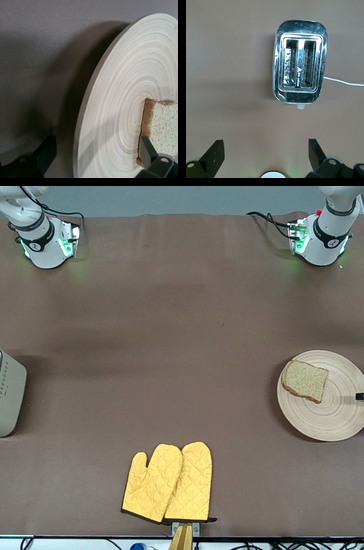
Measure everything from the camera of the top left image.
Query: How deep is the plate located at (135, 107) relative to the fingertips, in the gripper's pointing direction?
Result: The remaining forward travel before the fingers are even with the plate located at (135, 107) is 7 cm.
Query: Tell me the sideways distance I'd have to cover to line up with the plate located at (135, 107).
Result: The side-to-side move that centers the gripper on the plate located at (135, 107) is 6 cm right.
